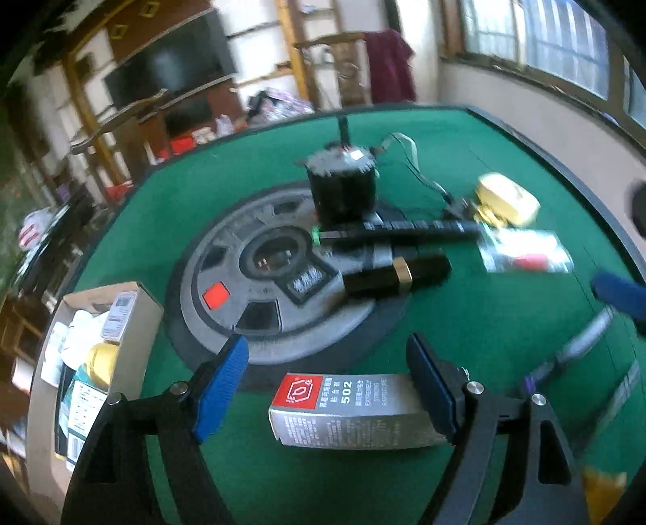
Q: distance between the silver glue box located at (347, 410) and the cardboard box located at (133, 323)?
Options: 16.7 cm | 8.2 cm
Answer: 16.7 cm
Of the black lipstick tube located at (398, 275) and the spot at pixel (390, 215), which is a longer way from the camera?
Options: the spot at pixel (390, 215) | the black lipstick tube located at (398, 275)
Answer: the spot at pixel (390, 215)
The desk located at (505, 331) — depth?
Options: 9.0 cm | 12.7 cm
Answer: 12.7 cm
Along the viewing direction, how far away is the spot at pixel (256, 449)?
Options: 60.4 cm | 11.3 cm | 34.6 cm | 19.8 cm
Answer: 11.3 cm
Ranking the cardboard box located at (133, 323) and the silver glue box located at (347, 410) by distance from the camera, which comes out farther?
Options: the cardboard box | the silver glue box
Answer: the cardboard box
